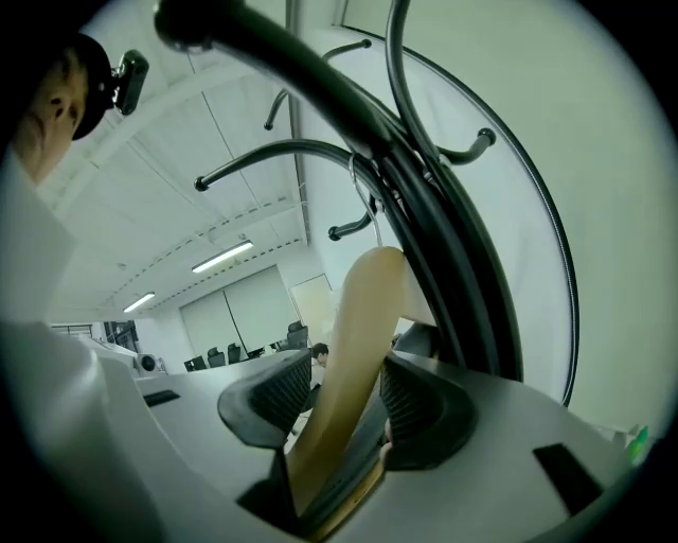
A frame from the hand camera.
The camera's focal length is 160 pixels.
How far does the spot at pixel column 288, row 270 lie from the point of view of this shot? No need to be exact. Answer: 382 cm
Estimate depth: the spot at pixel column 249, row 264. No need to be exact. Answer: 370 cm
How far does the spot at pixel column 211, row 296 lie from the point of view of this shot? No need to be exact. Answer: 355 cm
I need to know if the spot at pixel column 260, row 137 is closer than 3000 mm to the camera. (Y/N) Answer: Y
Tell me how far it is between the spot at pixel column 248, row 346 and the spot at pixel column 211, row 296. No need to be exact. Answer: 165 cm
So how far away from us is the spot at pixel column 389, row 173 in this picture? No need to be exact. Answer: 11 cm
